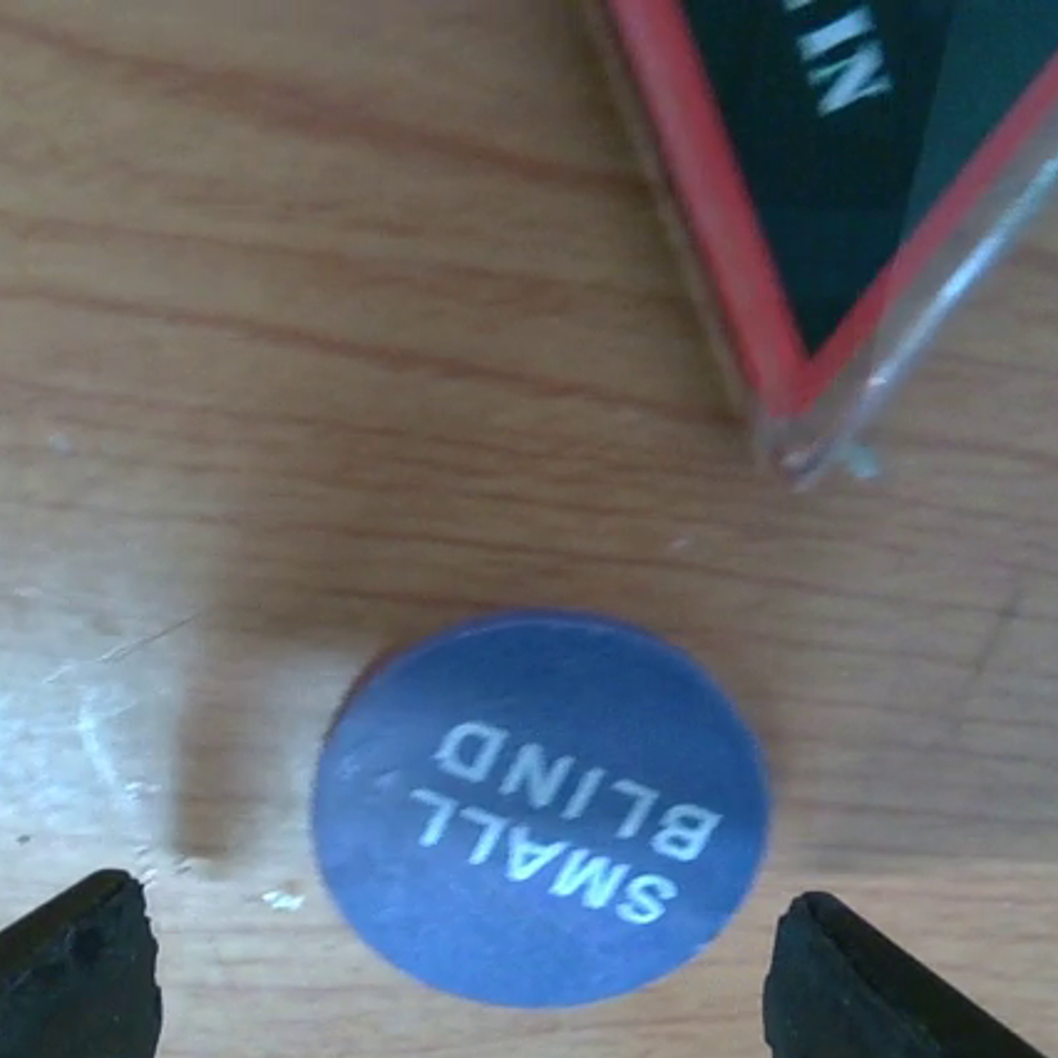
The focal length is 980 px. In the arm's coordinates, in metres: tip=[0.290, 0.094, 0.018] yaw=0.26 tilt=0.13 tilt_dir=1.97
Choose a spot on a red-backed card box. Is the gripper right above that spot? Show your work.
Red-backed card box: at (848, 150)
Spot straight below the gripper: (474, 881)
Offset right in the image ≈ 0.030 m
Offset up in the image ≈ 0.070 m
Image right, in the arm's axes = (cos(yaw), sin(yaw)) = (cos(0.26), sin(0.26)) = (0.966, 0.257)
Image up, in the arm's axes = (-sin(yaw), cos(yaw)) = (-0.257, 0.966)
Move = offset right × image right + offset up × image up = 0.030 × (0.966, 0.257) + 0.070 × (-0.257, 0.966) = (0.011, 0.075) m
New position = tip + move = (0.290, 0.094) + (0.011, 0.075) = (0.301, 0.169) m
Distance to move = √(0.011² + 0.075²) = 0.076 m
Lined up (within 0.02 m)? 0.076 ≥ 0.02, so no
